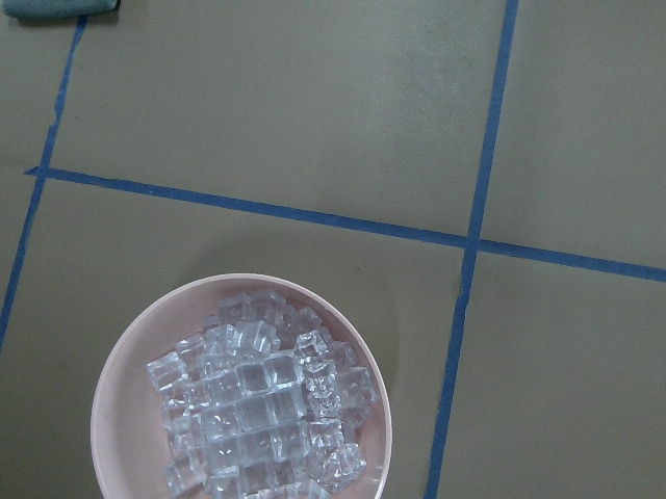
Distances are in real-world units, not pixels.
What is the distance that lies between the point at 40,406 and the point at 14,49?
1.150ft

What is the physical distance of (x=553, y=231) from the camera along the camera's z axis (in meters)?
0.40

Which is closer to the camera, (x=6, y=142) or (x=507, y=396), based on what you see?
(x=507, y=396)

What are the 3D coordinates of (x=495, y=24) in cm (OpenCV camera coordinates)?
(14.2, -19.7, 42.2)

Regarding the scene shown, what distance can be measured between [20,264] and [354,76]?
1.171ft

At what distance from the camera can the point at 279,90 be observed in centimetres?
43.9

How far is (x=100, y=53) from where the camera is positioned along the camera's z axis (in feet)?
1.53

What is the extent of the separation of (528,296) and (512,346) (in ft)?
0.14

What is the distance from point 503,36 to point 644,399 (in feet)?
1.05

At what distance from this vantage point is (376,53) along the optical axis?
0.43 metres

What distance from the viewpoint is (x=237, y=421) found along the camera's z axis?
35.1cm

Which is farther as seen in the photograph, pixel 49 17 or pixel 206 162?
pixel 49 17

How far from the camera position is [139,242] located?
0.44 metres

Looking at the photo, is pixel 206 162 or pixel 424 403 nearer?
pixel 424 403

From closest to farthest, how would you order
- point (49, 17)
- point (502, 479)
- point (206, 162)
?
point (502, 479)
point (206, 162)
point (49, 17)

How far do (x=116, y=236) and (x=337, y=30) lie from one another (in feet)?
0.91

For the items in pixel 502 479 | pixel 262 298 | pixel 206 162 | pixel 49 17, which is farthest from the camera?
pixel 49 17

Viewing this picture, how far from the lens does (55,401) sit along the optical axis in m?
0.43

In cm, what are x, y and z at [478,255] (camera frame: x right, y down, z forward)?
(12.0, 0.6, 40.1)

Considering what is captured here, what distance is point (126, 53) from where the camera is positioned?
46.3 centimetres

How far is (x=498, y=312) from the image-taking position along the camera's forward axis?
1.291 ft

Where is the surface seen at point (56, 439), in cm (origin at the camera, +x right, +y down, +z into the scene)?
(-24.7, 17.0, 42.6)

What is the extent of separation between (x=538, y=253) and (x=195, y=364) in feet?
0.95
